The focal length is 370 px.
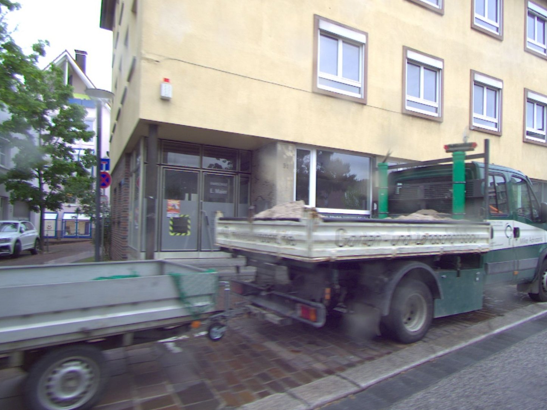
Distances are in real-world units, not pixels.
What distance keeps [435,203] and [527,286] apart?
2278 millimetres

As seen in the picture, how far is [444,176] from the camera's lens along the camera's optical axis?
17.9 feet

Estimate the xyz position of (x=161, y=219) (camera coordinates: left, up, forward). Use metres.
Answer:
(2.75, -0.35, 9.23)

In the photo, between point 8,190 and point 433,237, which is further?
point 8,190

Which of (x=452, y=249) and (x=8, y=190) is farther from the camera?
(x=8, y=190)

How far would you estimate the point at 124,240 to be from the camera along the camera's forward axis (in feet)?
36.5

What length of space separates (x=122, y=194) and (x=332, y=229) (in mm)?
9074

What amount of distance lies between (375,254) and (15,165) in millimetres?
21272

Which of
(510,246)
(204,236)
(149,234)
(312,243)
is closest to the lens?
(312,243)

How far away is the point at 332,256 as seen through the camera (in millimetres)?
3585

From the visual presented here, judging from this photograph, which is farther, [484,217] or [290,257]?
[484,217]

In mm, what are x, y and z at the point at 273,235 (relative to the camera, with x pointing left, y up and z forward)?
(-7, -308, 3919)

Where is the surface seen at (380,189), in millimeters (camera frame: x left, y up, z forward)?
(-1909, 261, 6525)

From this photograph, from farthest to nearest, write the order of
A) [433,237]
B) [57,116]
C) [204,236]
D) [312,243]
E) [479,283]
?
1. [57,116]
2. [204,236]
3. [479,283]
4. [433,237]
5. [312,243]

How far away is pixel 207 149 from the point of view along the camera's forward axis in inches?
425

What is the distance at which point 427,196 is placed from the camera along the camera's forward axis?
234 inches

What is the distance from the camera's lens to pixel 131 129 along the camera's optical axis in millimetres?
8487

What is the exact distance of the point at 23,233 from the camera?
685 inches

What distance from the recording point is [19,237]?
16.9m

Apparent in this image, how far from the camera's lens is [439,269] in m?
4.94

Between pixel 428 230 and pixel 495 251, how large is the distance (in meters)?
1.93

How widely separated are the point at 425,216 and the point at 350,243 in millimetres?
1655

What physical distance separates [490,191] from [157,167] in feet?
23.5
